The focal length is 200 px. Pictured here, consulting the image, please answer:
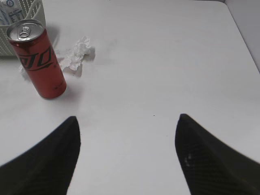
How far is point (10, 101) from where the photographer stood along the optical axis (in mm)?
383

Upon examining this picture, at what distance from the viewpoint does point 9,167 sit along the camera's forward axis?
70mm

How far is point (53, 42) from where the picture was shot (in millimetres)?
495

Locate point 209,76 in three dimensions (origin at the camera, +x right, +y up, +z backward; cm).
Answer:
(16.9, 2.9, -43.1)

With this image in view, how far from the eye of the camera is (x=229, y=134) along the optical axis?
345 millimetres

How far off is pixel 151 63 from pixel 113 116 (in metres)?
0.159

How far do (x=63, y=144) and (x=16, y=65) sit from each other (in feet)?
1.387

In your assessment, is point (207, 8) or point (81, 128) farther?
point (207, 8)

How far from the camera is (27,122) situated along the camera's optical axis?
13.97 inches

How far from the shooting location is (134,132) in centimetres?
34.5

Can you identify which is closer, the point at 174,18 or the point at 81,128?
the point at 81,128

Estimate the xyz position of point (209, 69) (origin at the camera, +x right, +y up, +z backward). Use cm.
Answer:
(17.4, 4.4, -44.3)

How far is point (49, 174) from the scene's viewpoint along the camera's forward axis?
79 mm

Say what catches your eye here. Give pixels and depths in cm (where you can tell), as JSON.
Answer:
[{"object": "basket", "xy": [30, 9]}, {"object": "milk", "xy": [10, 8], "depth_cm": 47.8}]

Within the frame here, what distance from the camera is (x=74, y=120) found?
11.0 cm

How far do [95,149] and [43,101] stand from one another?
0.144 meters

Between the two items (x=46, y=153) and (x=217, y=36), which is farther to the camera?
(x=217, y=36)

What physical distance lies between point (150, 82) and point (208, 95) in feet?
0.382
